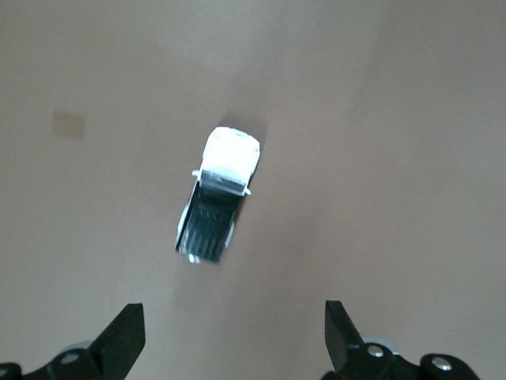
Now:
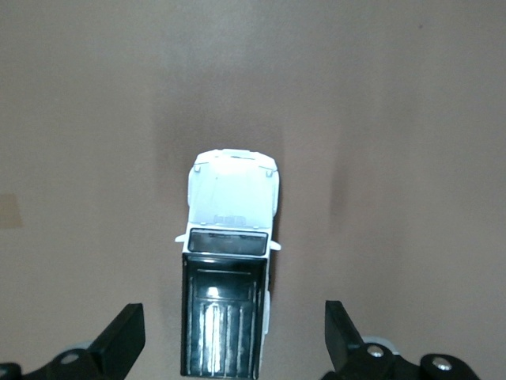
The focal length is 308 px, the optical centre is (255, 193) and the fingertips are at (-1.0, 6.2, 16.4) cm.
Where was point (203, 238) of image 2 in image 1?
[209, 176]
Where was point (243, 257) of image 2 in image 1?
[229, 190]
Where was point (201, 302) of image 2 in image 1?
[200, 210]
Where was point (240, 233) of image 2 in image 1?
[230, 179]
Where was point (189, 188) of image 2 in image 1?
[206, 145]
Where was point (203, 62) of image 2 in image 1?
[233, 73]
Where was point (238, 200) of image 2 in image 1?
[234, 160]
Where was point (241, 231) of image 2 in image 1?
[231, 179]
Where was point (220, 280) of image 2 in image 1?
[215, 200]
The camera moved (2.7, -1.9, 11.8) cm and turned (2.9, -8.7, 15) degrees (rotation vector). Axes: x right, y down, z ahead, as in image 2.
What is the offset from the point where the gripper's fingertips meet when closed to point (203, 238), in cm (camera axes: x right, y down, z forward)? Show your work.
Match in image 1: (209, 176)
Lens distortion: small
Without the rotation = (209, 176) rotated by (-2.9, 8.7, -15) degrees = (255, 198)
Disparity in x = 255 − 203 = 52 px
Pixels from centre = 255 − 255 = 0 px
Depth = (focal length × move right − pixels from centre × move ahead) ÷ disparity = (308 × 2.7 − 0 × 11.8) ÷ 52 = (831.6 − 0) ÷ 52 = 831.6 ÷ 52 = 16.0 cm
Right of the camera = (x − centre x) × depth ÷ focal length = (203 − 255) × 16.0 ÷ 308 = -2.7 cm
Down from the camera = (y − centre y) × depth ÷ focal length = (238 − 193) × 16.0 ÷ 308 = 2.3 cm
Offset = (right, down, depth) − fingertips = (-2.7, 2.3, 16.0) − (-1.0, 6.2, 16.4) = (-1.7, -3.9, -0.4) cm
Between the fingers? no
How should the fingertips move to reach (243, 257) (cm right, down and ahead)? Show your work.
Match in image 1: (229, 190)
Lens distortion: small
Without the rotation = (229, 190) rotated by (-2.9, 8.7, -15) degrees = (277, 206)
Disparity in y = 206 − 257 = -51 px
Pixels from centre = 206 − 193 = 13 px
Depth = (focal length × move down − pixels from centre × move ahead) ÷ disparity = (308 × (-1.9) − 13 × 11.8) ÷ (-51) = (-585.2 − 153.4) ÷ (-51) = -738.6 ÷ (-51) = 14.5 cm
Right of the camera = (x − centre x) × depth ÷ focal length = (243 − 255) × 14.5 ÷ 308 = -0.6 cm
Down from the camera = (y − centre y) × depth ÷ focal length = (257 − 193) × 14.5 ÷ 308 = 3.0 cm
Offset = (right, down, depth) − fingertips = (-0.6, 3.0, 14.5) − (-1.0, 6.2, 16.4) = (0.4, -3.2, -1.9) cm
Between the fingers? no
